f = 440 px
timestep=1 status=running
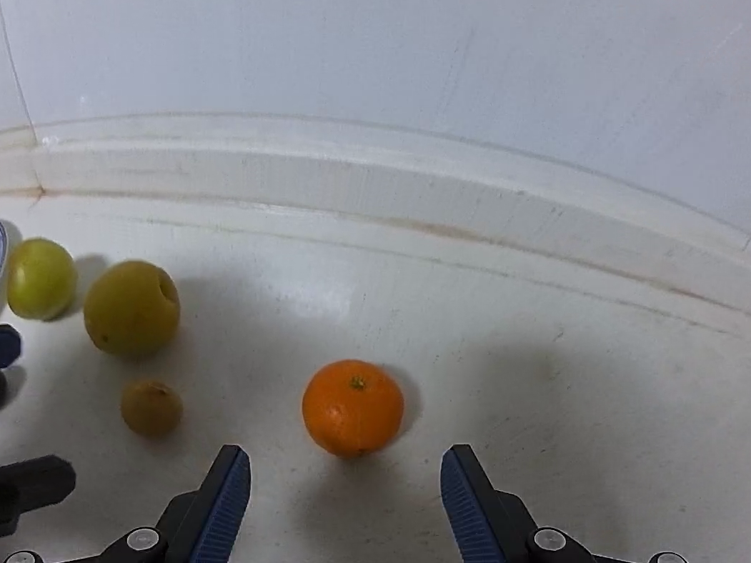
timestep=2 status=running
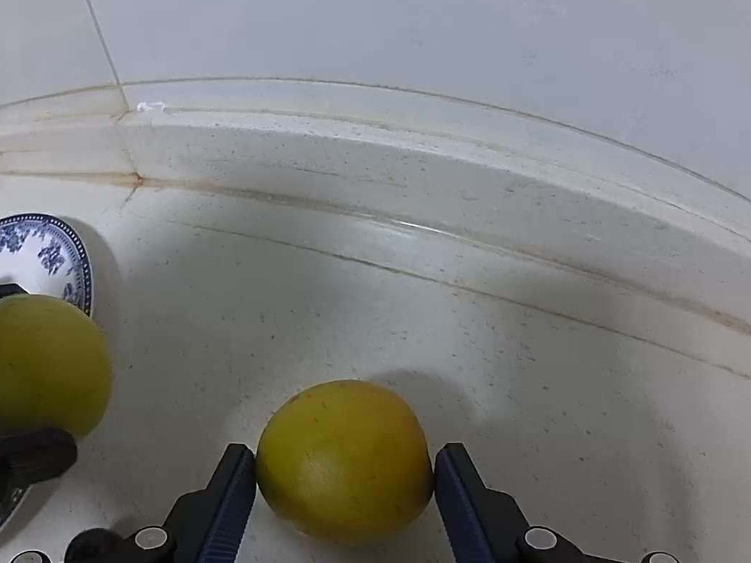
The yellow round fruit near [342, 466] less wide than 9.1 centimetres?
Yep

